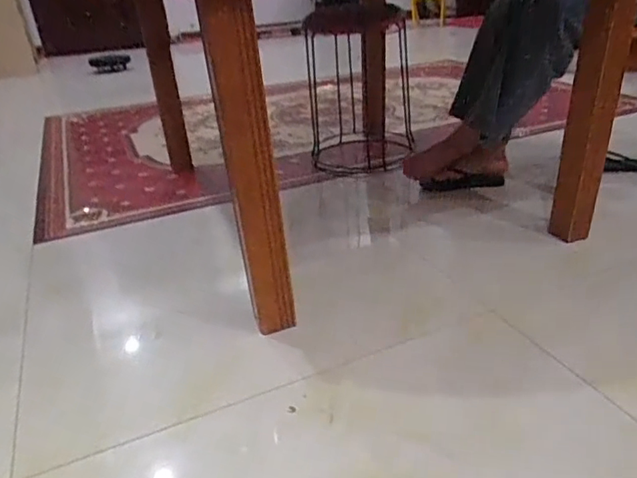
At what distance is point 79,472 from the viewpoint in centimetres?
71.5

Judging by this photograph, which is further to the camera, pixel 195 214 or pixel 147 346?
pixel 195 214

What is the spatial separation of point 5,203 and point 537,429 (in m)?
1.451

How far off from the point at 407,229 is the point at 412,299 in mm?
259

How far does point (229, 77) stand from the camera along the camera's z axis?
2.288ft

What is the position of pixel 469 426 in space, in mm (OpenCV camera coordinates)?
(220, 271, 751)

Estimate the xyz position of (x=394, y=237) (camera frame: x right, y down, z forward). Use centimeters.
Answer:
(17.7, -0.2, 122.8)

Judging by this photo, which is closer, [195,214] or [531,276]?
[531,276]

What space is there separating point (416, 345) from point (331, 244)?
1.310ft

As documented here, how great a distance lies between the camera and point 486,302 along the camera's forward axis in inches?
38.75

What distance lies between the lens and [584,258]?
3.496 feet

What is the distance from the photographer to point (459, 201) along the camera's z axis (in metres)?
1.385

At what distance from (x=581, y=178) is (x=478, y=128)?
0.946 feet

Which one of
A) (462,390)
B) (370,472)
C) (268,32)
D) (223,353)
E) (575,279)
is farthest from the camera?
(268,32)

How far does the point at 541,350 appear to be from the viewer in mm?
860

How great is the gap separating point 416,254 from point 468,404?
43.7 centimetres

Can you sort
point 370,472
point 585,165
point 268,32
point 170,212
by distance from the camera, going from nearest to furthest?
point 370,472 < point 585,165 < point 170,212 < point 268,32

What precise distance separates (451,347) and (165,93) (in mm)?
1053

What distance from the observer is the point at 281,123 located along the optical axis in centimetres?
190.2

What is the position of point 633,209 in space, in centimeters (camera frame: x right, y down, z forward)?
(72.7, -6.7, 118.9)

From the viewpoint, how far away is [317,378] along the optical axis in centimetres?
82.5

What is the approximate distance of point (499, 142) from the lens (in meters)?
1.324

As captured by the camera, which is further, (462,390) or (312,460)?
(462,390)
